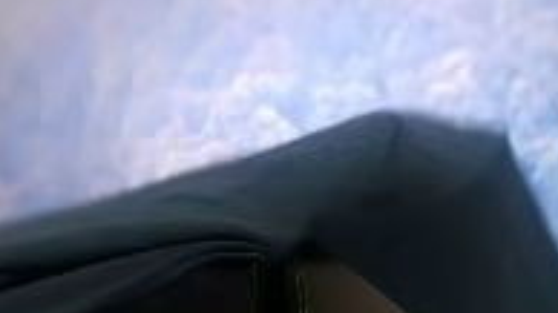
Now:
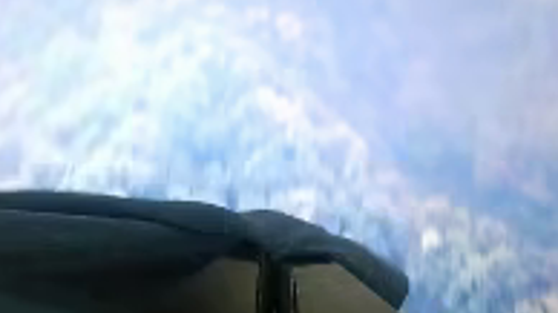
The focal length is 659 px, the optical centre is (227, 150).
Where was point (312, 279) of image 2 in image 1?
on the gripper
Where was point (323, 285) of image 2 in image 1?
on the gripper
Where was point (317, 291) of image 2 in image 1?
on the gripper
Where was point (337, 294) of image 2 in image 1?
on the gripper
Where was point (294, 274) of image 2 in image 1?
on the gripper
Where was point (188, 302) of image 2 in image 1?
on the gripper
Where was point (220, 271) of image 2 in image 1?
on the gripper
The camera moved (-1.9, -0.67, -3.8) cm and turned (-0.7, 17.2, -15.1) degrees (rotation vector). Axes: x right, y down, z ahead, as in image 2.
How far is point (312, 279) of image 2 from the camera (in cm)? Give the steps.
Same point in image 1: it moves with the camera, so can't triangulate
Estimated depth ≈ 13.2 cm
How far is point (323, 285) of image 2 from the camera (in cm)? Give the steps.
Same point in image 1: it moves with the camera, so can't triangulate
Estimated depth ≈ 12.8 cm
